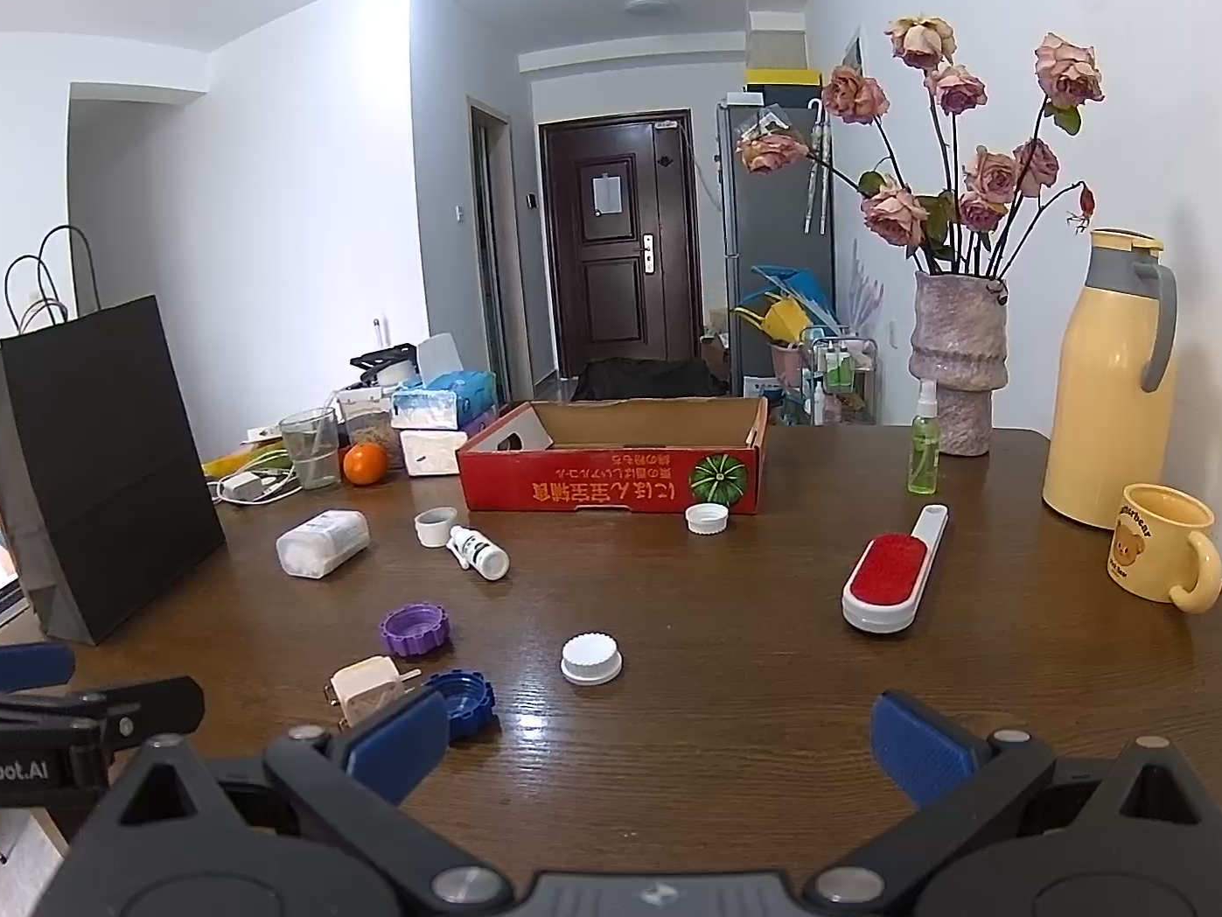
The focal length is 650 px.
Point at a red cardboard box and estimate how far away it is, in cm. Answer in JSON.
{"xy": [647, 456], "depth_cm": 64.1}
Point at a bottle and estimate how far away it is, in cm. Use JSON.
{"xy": [924, 456], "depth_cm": 65.9}
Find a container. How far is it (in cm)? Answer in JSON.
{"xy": [311, 432], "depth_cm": 79.6}
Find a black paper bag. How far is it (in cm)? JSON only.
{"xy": [122, 511], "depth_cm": 51.5}
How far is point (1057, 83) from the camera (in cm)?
43.5
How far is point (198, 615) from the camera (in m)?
0.520
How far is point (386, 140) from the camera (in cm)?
244.9
